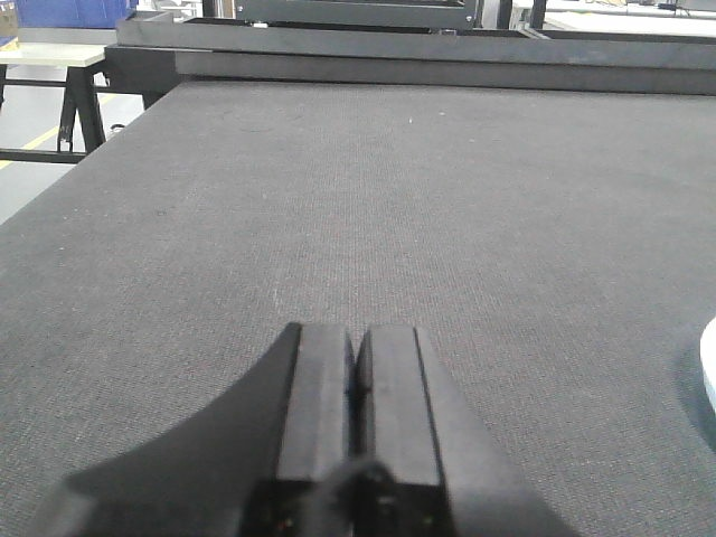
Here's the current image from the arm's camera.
Where along the depth axis is point column 304, row 126, counting from the camera? Measure in inches. Just the number.
28.3
How far back from the lens is point column 507, row 254? Measure in inches. Just the number.
17.0
How far does point column 122, row 335 lie from the point of view of this shot? Measure in inches. Just the number.
12.7
I wonder if point column 524, row 276 is further away from the camera than point column 375, row 417. Yes or no?
Yes.
Camera distance of point column 186, row 59? Measure in inches. Just the number.
35.9
i need the depth for point column 657, row 298
Measure in inches. Just the number.
14.9
